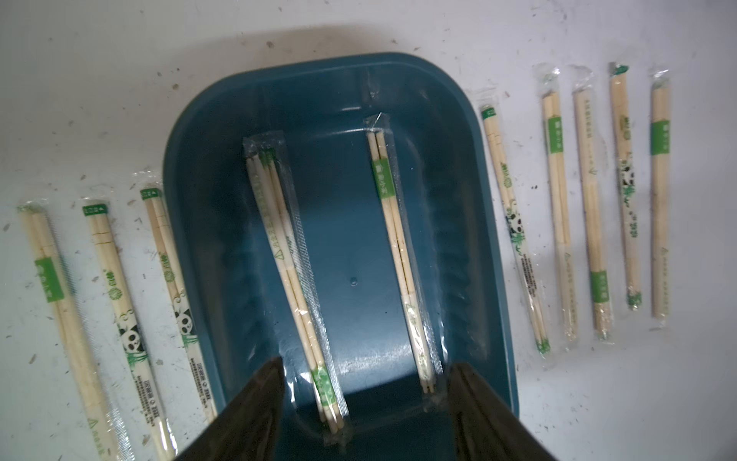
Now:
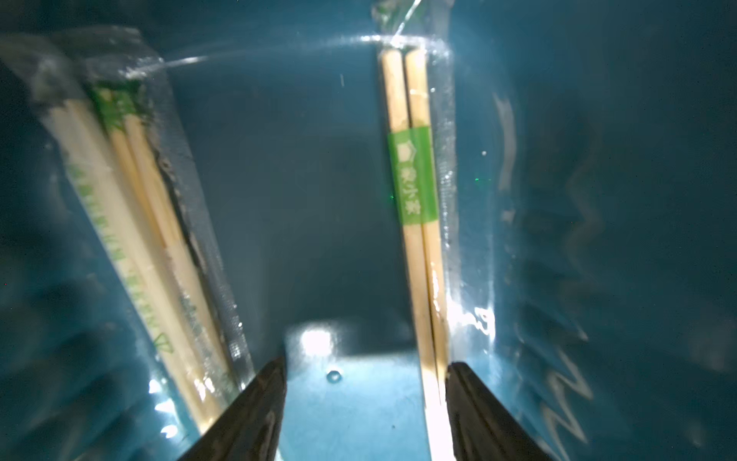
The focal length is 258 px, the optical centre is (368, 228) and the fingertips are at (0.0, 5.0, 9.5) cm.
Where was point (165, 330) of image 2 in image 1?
[281, 249]
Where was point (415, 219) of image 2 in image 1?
[386, 195]
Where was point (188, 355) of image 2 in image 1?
[289, 262]
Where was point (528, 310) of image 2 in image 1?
[440, 235]
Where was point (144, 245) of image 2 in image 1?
[275, 210]
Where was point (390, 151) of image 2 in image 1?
[373, 168]
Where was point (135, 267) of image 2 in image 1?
[271, 219]
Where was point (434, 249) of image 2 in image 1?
[394, 209]
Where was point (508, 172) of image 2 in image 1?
[421, 174]
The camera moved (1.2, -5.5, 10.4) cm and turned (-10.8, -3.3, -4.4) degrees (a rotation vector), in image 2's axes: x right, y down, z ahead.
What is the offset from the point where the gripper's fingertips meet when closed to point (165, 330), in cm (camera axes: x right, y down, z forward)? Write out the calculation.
Same point in image 1: (281, 249)
Lens distortion: small
Without the rotation = (281, 249) rotated by (10.8, 3.3, 4.4) degrees = (297, 194)
Shift in y = 194 - 330 = -136 px
Pixels from centre = 194 - 228 = -34 px
Depth = (focal length * move down - pixels from centre * move ahead) / shift = (258 * (-5.5) - (-34) * 10.4) / (-136) = (-1419 - (-353.6)) / (-136) = -1065.4 / (-136) = 7.8 cm
Right of the camera ~ -6.1 cm
Down from the camera ~ 2.9 cm
Offset = (right, down, depth) - fingertips = (-6.1, 2.9, 7.8) - (0.0, 5.0, 9.5) = (-6.1, -2.1, -1.7) cm
Would closing now pinch that exact spot? no
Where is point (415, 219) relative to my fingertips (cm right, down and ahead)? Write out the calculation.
Same point in image 1: (386, 195)
Lens distortion: small
Without the rotation = (386, 195) rotated by (10.8, 3.3, 4.4) degrees = (407, 146)
Shift in y = 146 - 219 = -73 px
Pixels from centre = 146 - 228 = -82 px
Depth = (focal length * move down - pixels from centre * move ahead) / shift = (258 * (-5.5) - (-82) * 10.4) / (-73) = (-1419 - (-852.8)) / (-73) = -566.2 / (-73) = 7.8 cm
Right of the camera = (x - centre x) * depth / focal length = (415 - 368) * 7.8 / 258 = 1.4 cm
Down from the camera = (y - centre y) * depth / focal length = (219 - 228) * 7.8 / 258 = -0.3 cm
Offset = (right, down, depth) - fingertips = (1.4, -0.3, 7.8) - (0.0, 5.0, 9.5) = (1.4, -5.3, -1.7) cm
Would closing now pinch that exact spot? no
